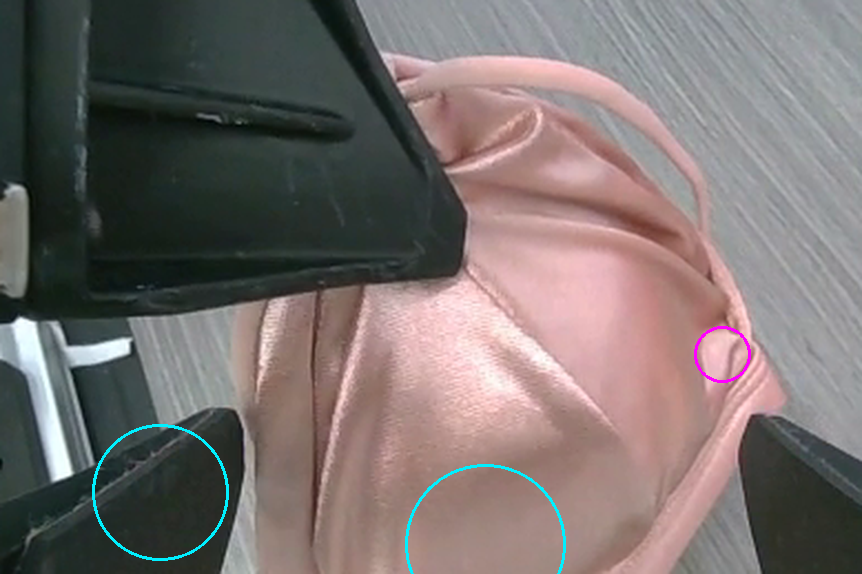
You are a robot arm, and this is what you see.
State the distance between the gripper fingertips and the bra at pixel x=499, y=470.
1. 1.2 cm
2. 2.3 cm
1
